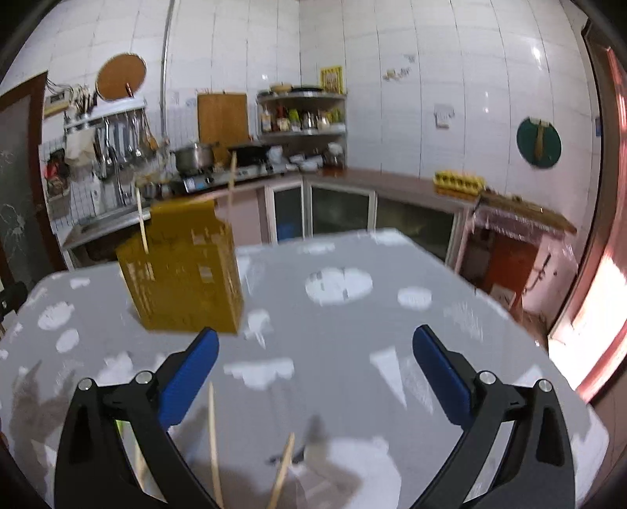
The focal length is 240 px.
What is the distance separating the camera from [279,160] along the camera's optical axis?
1.77m

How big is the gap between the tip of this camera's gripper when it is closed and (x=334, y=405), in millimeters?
137

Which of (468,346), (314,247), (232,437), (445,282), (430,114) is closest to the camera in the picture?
(232,437)

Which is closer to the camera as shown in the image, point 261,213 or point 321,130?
point 261,213

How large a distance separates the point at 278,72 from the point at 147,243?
2.17 meters

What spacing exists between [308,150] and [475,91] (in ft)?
5.04

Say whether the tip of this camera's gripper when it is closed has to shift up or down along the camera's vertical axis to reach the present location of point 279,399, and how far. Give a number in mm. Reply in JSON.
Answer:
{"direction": "down", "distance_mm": 109}

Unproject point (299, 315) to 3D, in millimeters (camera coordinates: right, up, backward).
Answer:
(-20, -82, -334)

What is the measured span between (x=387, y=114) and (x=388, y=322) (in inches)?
69.40

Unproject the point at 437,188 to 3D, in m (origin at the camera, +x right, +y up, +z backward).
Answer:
(0.707, 0.399, -1.225)

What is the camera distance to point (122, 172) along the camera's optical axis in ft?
3.55

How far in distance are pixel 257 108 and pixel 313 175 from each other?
868 millimetres

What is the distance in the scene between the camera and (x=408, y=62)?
1.23 meters

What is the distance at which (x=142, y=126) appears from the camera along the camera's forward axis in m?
1.08

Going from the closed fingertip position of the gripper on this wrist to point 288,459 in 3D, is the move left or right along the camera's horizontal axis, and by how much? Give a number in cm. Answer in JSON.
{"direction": "left", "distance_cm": 2.3}

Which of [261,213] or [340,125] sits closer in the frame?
[261,213]

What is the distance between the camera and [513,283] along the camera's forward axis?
1.01 metres

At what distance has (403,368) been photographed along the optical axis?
0.792ft

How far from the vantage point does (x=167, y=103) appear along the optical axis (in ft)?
3.85

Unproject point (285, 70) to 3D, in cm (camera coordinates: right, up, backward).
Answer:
(-27.4, 174.2, -174.7)

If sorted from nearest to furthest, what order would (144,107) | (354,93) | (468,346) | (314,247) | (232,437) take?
(232,437) < (468,346) < (314,247) < (144,107) < (354,93)

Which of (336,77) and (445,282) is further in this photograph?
(336,77)

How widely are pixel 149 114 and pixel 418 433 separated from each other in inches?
74.08

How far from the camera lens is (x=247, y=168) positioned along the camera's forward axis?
4.402 ft

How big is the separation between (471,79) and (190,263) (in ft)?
6.01

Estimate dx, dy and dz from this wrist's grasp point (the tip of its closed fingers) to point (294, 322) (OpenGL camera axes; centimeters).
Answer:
(-2.8, -5.2, -19.2)

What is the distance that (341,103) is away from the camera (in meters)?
1.74
